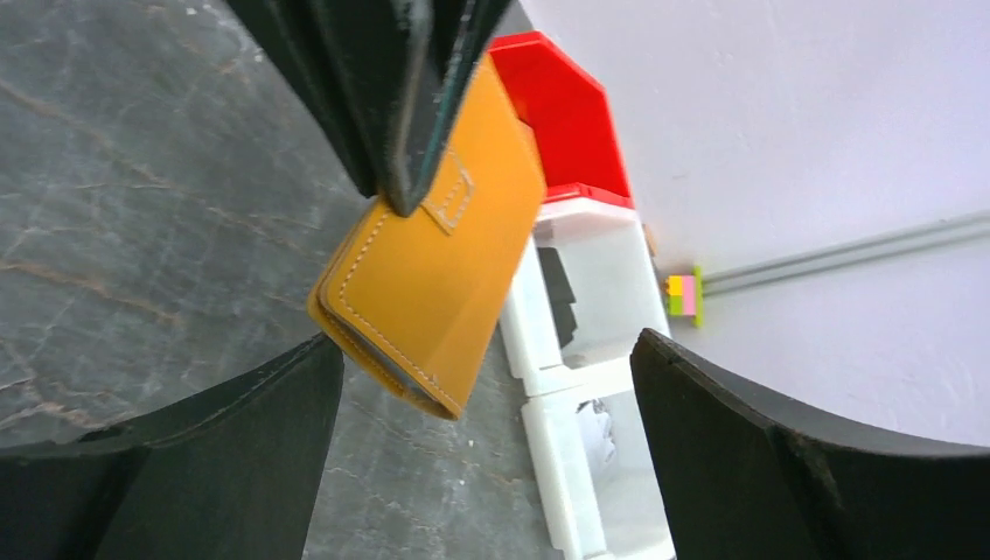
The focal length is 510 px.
| the red plastic bin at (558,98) left-right relation to gripper | right |
| the red plastic bin forward distance from tips along the tool axis | 33.0 centimetres |
